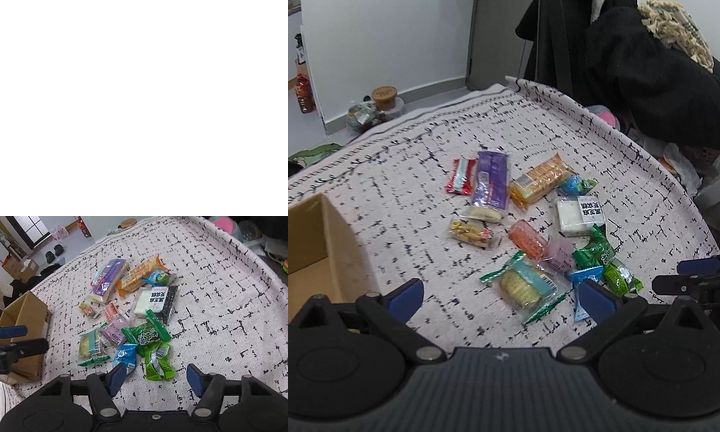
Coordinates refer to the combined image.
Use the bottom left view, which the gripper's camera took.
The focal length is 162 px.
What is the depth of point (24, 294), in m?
0.302
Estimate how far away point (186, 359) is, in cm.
22.2
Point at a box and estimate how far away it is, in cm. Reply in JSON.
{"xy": [31, 323], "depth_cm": 28.5}
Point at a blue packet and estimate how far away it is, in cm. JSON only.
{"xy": [124, 355], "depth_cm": 22.0}
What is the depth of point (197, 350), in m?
0.223
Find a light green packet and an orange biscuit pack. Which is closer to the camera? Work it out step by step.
Light green packet: pixel (158, 361), depth ≈ 20.5 cm
Orange biscuit pack: pixel (140, 274), depth ≈ 28.8 cm
Compare the depths: 20.5 < 28.8
Closer: light green packet
